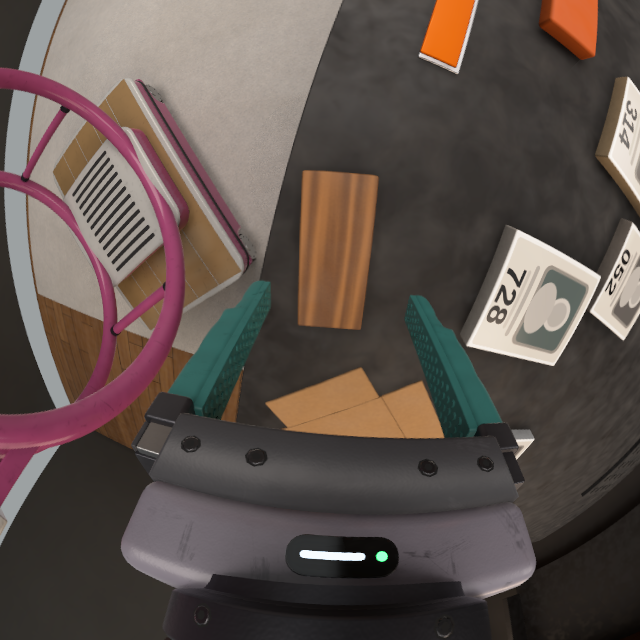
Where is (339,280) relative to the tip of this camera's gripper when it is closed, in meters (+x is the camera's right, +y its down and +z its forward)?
(0.005, -0.023, 0.078)

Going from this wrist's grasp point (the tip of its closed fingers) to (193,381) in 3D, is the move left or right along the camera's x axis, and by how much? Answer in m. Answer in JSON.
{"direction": "left", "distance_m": 0.052}

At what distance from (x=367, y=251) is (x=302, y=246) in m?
0.054

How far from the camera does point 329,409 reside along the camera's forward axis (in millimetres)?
328

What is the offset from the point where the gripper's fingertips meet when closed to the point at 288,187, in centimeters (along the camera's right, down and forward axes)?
(-3.7, -9.6, 4.7)

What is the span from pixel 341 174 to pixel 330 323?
0.436 feet

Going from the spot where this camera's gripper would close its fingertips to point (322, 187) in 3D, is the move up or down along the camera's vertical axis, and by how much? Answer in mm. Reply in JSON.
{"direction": "up", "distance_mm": 92}

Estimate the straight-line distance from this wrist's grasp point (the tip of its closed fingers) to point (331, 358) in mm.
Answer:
137

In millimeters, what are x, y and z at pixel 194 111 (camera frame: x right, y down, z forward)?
(-422, -702, 724)

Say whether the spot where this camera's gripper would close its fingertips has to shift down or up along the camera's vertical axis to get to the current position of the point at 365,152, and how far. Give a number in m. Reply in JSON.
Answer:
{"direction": "up", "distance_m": 0.120}

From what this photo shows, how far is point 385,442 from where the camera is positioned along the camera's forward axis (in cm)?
6.0

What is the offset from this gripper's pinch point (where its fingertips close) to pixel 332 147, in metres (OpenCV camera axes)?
(-0.002, -0.123, 0.029)

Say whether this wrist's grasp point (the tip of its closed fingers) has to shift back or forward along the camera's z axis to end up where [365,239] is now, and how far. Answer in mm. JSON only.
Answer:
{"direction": "forward", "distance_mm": 59}

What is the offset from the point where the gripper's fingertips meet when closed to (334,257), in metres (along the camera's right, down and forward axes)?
(0.001, -0.041, 0.068)

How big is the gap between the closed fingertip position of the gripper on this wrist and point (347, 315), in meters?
0.096

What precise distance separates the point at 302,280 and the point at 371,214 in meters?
0.082

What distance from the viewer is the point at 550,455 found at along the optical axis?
38.8 centimetres

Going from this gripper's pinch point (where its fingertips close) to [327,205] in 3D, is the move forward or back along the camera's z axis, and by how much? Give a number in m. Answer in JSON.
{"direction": "forward", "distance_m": 0.047}

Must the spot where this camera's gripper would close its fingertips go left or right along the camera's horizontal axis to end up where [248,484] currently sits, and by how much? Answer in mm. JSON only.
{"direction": "left", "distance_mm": 25}

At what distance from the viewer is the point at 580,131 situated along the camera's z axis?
0.151 m
